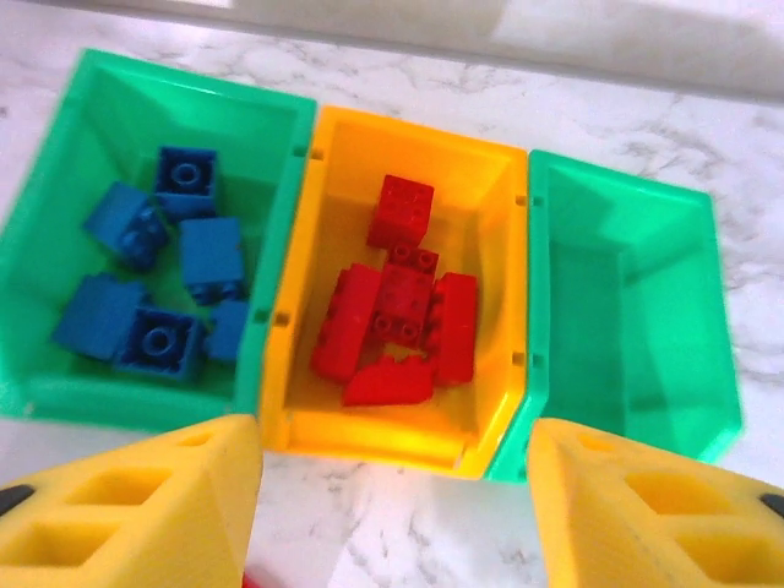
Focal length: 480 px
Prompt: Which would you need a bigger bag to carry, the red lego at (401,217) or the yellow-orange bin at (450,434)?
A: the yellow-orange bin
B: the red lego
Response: A

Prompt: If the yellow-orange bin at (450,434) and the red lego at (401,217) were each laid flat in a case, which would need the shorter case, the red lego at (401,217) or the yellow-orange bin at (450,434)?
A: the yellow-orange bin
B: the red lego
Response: B

